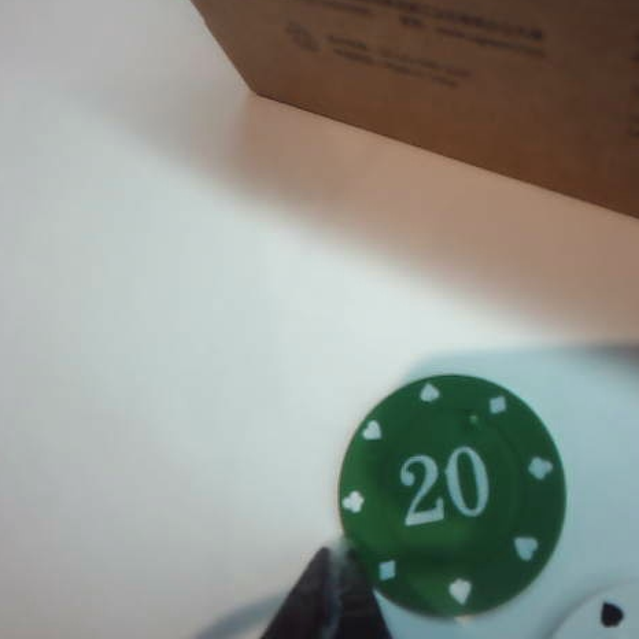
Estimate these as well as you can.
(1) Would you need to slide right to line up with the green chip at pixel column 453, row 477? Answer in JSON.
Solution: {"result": true}
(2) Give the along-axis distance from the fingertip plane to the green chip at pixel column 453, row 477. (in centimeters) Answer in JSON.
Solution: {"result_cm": 1.3}
